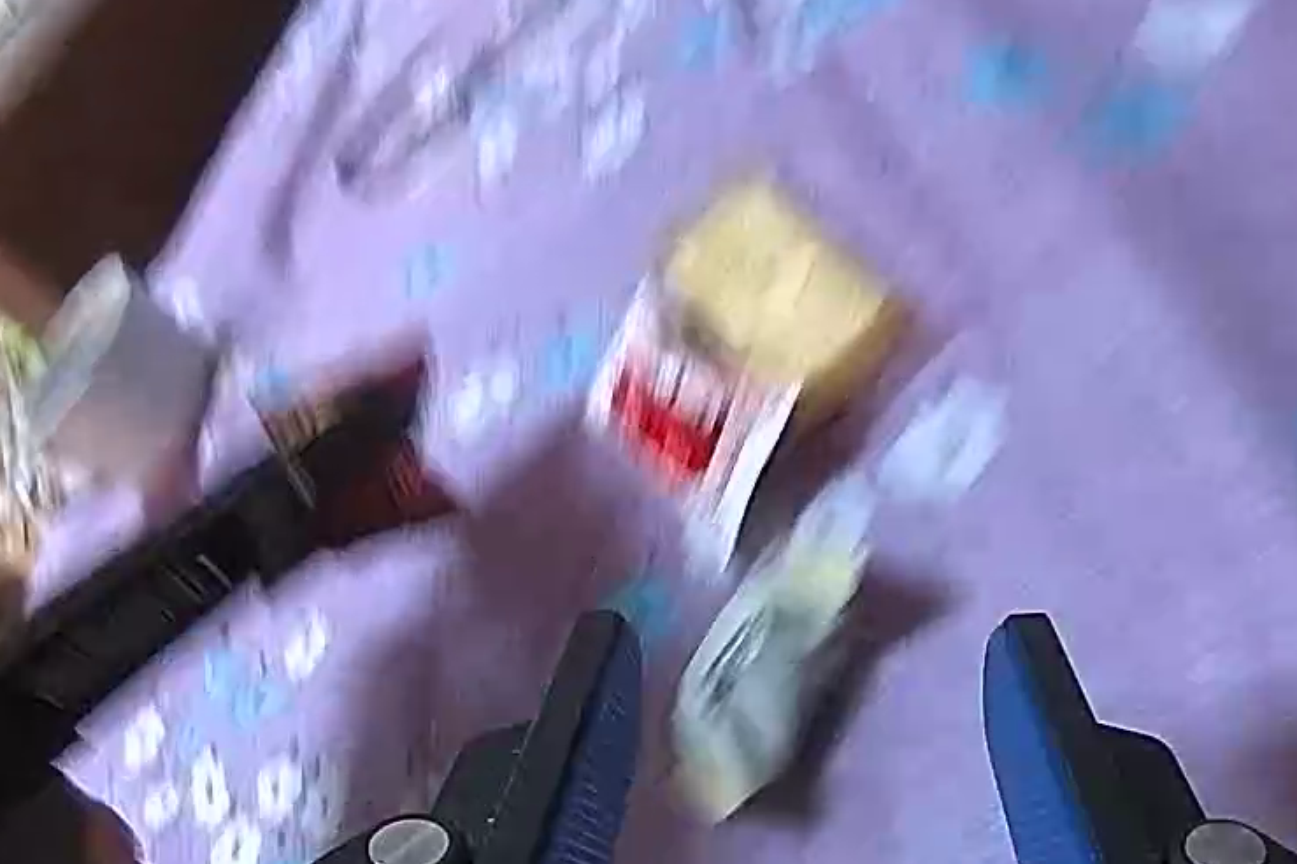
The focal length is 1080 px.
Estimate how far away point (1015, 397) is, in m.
0.21
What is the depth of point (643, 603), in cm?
23.1
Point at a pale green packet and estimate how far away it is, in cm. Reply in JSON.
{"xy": [771, 676], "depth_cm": 18.6}
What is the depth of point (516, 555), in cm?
26.1
